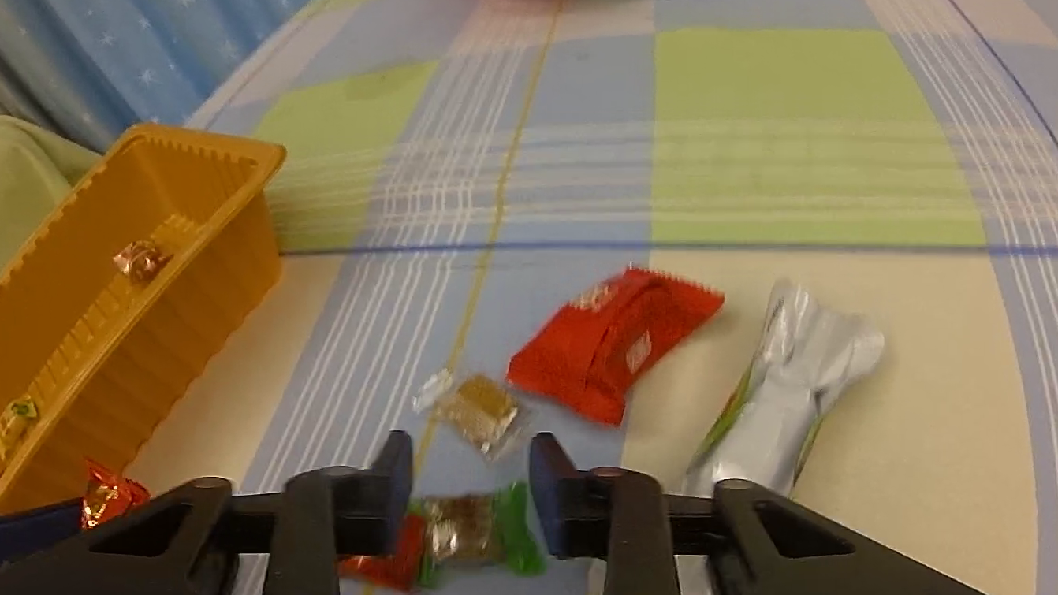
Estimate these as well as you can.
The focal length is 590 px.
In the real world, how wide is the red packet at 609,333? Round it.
approximately 4 cm

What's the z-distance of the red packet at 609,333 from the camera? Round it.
approximately 18 cm

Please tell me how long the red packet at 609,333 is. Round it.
approximately 6 cm

